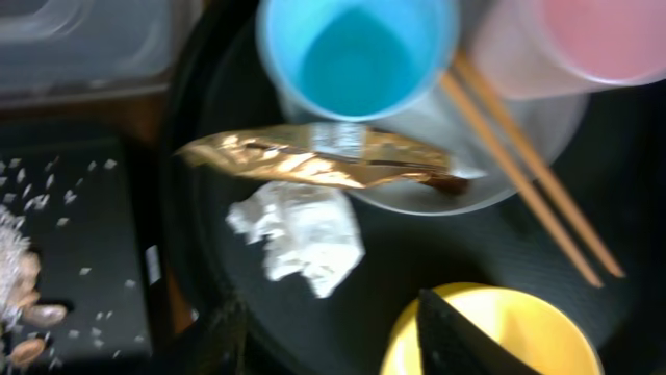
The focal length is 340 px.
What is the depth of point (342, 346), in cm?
23.6
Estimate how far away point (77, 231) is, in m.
0.236
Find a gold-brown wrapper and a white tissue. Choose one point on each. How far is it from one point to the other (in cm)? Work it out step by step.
Gold-brown wrapper: pixel (343, 155), depth ≈ 19.1 cm
White tissue: pixel (299, 214), depth ≈ 20.7 cm
Difference across the image ≈ 4.3 cm
Depth difference = 20.7 - 19.1 = 1.6 cm
Straight-line distance = √(difference across the image² + depth difference²) = √(4.3² + 1.6²) = 4.6 cm
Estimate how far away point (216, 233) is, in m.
0.235
